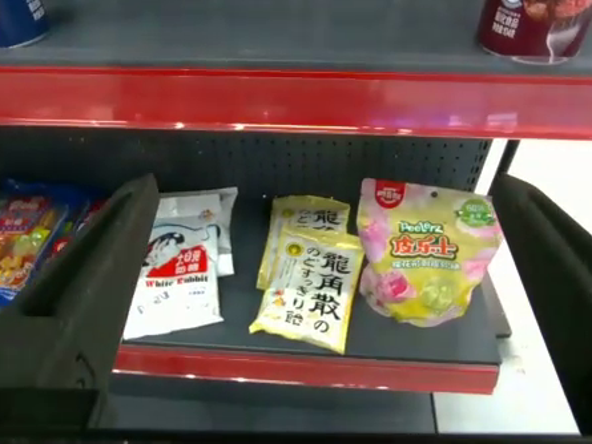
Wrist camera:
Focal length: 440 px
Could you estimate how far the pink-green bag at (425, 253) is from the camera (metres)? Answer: 0.561 m
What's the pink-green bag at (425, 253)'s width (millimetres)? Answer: 158 mm
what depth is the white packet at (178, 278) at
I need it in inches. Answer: 25.3 in
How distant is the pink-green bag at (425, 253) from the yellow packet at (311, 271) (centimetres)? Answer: 17.8 cm
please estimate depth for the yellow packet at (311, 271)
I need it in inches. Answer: 26.2 in
